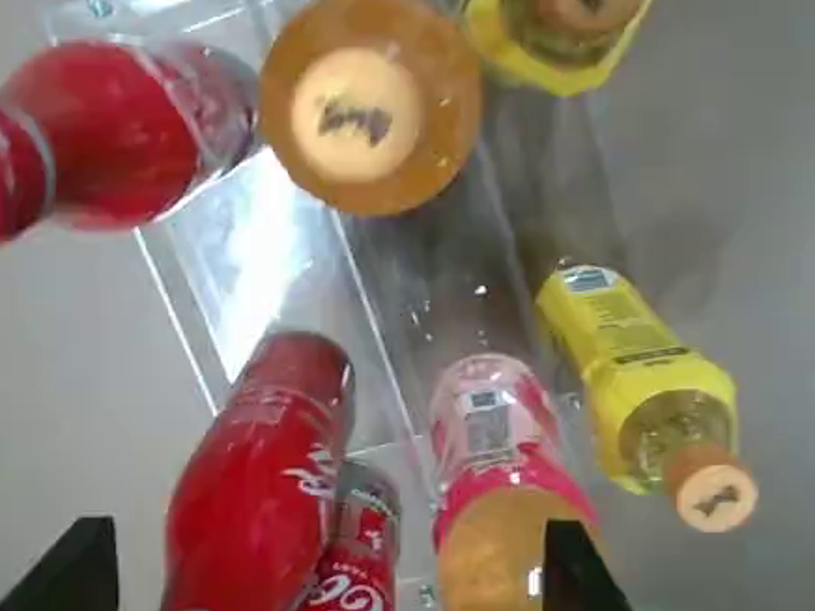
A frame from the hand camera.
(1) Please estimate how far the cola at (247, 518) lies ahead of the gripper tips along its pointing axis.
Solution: 5.0 cm
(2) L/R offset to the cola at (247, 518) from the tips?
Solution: left: 2.9 cm
